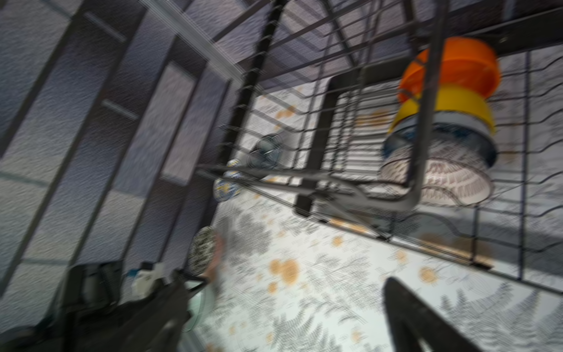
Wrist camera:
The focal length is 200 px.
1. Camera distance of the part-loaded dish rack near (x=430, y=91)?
Approximately 10.3 cm.
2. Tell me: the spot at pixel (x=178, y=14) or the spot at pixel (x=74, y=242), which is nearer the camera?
The spot at pixel (x=74, y=242) sits closer.
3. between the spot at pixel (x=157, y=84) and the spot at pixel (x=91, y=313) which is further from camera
The spot at pixel (x=157, y=84) is further away.
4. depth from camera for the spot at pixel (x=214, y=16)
51.8 cm.
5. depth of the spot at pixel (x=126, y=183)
51.4 cm from the camera.
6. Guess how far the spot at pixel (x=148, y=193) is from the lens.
It's 55.0 cm away.
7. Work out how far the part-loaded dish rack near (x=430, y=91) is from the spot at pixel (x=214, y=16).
60.5 cm or so.
